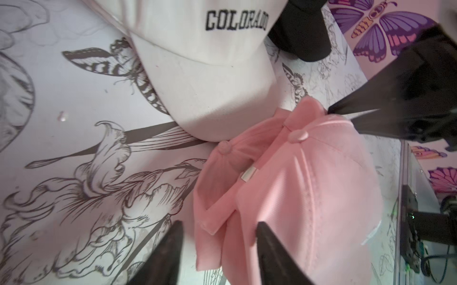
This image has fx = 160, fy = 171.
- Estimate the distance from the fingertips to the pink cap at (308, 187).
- 6.0 centimetres
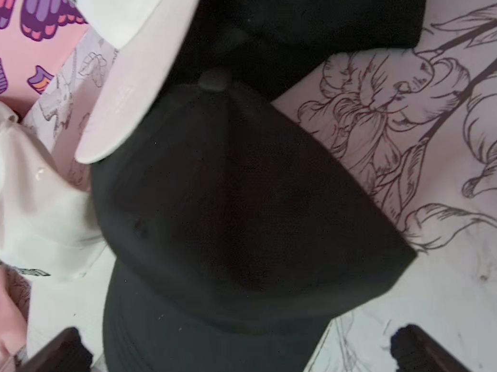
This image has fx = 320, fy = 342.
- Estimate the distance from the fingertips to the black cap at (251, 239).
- 3.8 centimetres
